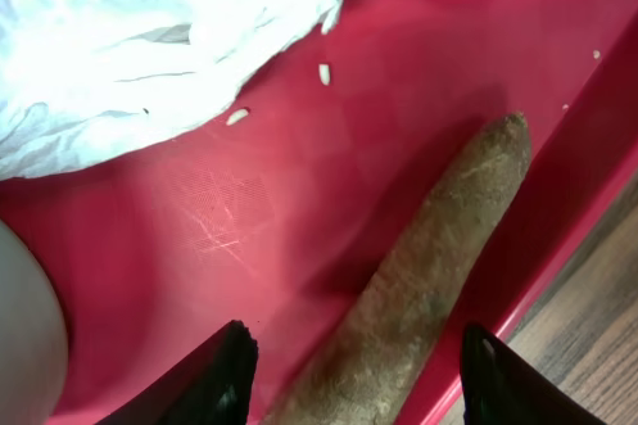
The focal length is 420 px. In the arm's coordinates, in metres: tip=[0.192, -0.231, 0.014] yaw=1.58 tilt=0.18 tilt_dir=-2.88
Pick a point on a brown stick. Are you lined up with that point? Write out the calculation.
Brown stick: at (349, 390)
Where the gripper would land: (353, 337)
Error right in the image: about -0.001 m
Error up in the image: about -0.011 m
Image right, in the arm's axes = (cos(yaw), sin(yaw)) = (cos(1.58), sin(1.58)) = (-0.009, 1.000)
Image up, in the arm's axes = (-sin(yaw), cos(yaw)) = (-1.000, -0.009)
Move = error right * image right + error up * image up = -0.001 * (-0.009, 1.000) + (-0.011) * (-1.000, -0.009) = (0.011, -0.001) m
Goal = tip + move = (0.192, -0.231) + (0.011, -0.001) = (0.203, -0.232) m
Distance to move = sqrt(0.011^2 + (-0.001)^2) = 0.011 m
Lined up (within 0.02 m)? 0.011 < 0.02, so yes
